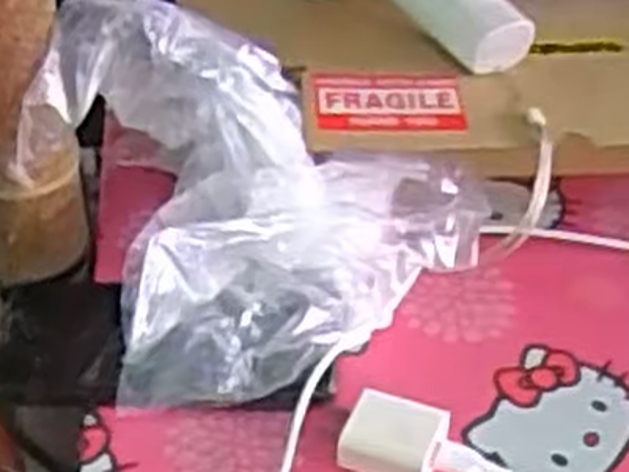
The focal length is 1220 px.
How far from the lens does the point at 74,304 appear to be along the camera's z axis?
0.637m

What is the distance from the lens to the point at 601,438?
545mm

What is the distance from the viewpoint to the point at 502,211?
2.192 feet

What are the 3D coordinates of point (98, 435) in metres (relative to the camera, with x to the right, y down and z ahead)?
(-0.098, 0.091, 0.549)

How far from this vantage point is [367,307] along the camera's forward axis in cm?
59.0

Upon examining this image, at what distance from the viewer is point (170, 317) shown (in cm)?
53.5

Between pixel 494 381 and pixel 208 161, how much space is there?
0.589 ft

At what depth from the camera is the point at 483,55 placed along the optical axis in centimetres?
64.9

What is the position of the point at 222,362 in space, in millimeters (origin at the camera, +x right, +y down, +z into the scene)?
(-42, 58, 553)

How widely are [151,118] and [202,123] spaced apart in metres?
0.039

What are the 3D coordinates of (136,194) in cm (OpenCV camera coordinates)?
(-10.1, -2.3, 69.9)

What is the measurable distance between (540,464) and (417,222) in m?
0.125

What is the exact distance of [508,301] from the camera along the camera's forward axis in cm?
61.6

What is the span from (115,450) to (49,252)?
0.382 feet

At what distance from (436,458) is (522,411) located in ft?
0.196

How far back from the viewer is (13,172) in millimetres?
569

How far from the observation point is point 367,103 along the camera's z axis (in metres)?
0.623
